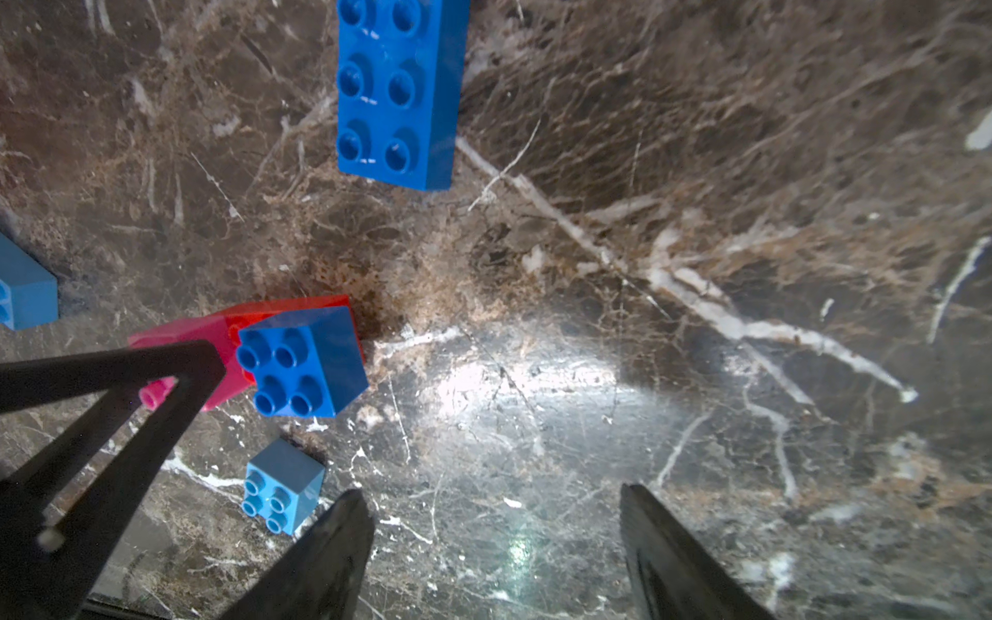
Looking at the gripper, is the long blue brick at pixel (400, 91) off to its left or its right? left
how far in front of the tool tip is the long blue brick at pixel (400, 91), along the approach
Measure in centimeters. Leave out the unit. 5.1
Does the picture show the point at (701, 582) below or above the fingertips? below
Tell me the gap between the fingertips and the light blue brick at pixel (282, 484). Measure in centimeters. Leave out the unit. 13.6
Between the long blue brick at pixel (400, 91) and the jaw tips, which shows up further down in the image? the jaw tips
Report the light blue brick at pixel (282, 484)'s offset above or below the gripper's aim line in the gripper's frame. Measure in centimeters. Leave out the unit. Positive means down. 6.3
